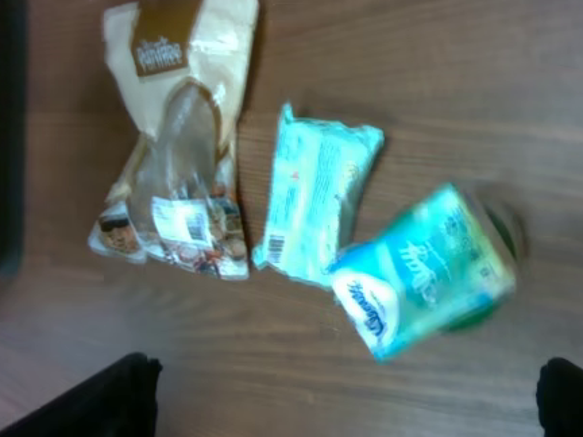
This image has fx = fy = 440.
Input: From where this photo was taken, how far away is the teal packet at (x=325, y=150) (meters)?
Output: 0.294 meters
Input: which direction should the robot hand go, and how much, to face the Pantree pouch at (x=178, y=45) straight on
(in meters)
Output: left by 0.138 meters, then up by 0.053 meters
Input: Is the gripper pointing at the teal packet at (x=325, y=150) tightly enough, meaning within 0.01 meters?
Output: no
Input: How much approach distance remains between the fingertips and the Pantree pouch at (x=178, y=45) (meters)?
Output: 0.281 meters
